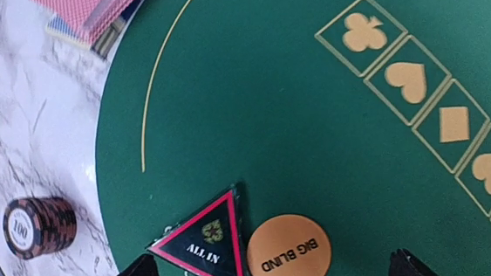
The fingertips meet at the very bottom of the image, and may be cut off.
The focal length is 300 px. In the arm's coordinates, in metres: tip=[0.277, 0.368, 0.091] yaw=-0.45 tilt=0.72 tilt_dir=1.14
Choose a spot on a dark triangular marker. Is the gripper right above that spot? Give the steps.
Dark triangular marker: at (204, 245)
Going straight down, the gripper lands at: (275, 245)
Offset right in the image ≈ -0.041 m
Offset up in the image ≈ -0.001 m
Image right, in the arm's axes = (cos(yaw), sin(yaw)) = (cos(-0.45), sin(-0.45)) = (0.900, -0.435)
Image up, in the arm's axes = (-sin(yaw), cos(yaw)) = (0.435, 0.900)
Move = offset right × image right + offset up × image up = -0.041 × (0.900, -0.435) + (-0.001) × (0.435, 0.900) = (-0.037, 0.017) m
Goal = tip + move = (0.277, 0.368) + (-0.037, 0.017) = (0.240, 0.385) m
Length of the move = √((-0.037)² + 0.017²) = 0.041 m
Lined up (within 0.02 m)? 0.041 ≥ 0.02, so no
